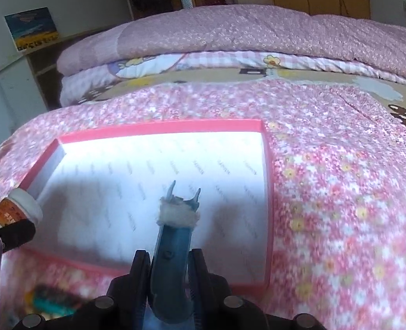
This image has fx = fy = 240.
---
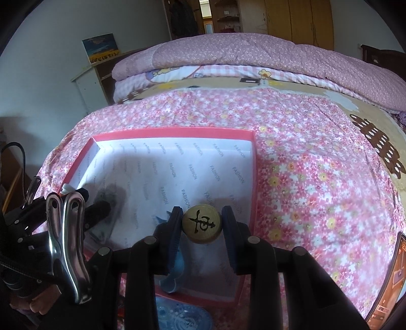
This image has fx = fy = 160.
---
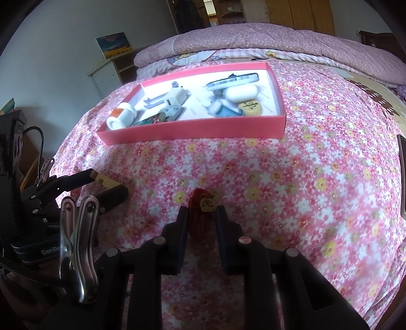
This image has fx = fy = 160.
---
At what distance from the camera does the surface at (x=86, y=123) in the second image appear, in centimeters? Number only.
39.5

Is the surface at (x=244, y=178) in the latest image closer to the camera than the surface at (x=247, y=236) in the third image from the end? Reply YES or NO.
YES.

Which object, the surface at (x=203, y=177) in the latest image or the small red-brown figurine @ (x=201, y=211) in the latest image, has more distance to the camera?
surface at (x=203, y=177) in the latest image

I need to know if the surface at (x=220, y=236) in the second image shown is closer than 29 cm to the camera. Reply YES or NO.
YES.

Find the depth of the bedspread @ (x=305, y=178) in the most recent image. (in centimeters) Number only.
12.2

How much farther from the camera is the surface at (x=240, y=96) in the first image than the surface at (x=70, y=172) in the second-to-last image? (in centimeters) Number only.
24.1

